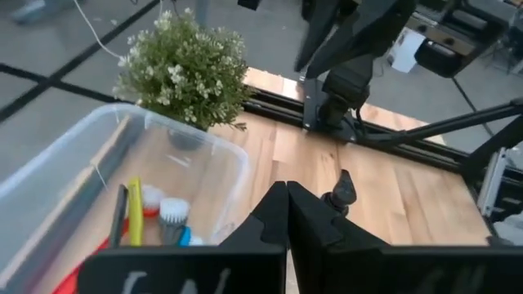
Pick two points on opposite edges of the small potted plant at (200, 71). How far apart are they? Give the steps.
Real span ≈ 18.7 cm
Endpoints: (129, 43), (252, 92)
Span in the image = √((252 − 129)² + (92 − 43)²) = 132 px
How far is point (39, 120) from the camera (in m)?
1.446
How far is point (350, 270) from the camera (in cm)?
4.7
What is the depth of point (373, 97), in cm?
260.1
